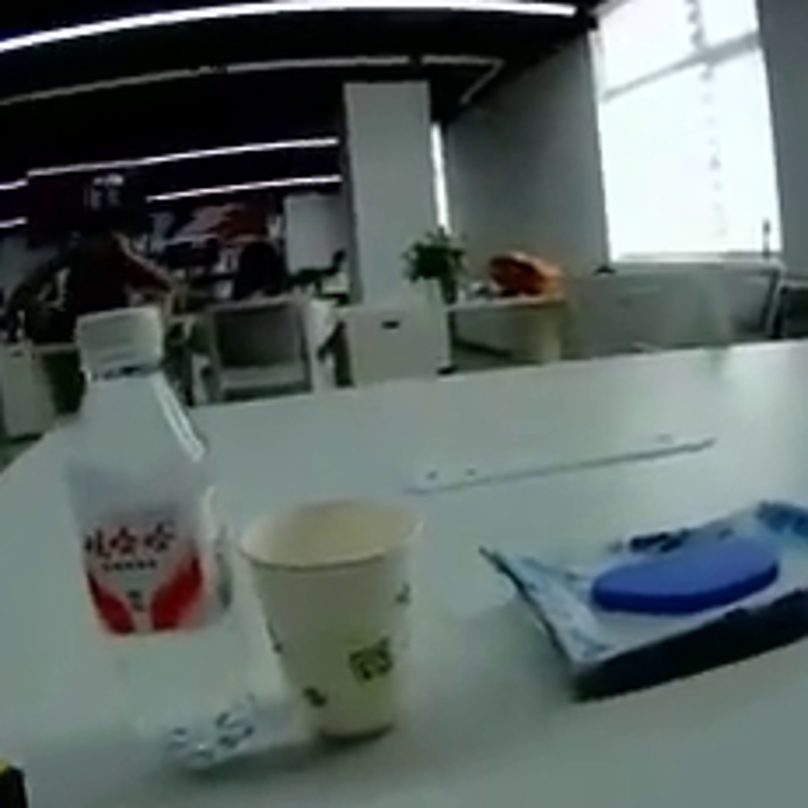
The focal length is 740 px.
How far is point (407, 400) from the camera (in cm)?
103.3
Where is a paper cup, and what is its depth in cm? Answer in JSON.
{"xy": [358, 631], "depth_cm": 26.6}
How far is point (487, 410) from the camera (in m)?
0.93
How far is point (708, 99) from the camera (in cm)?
340.9
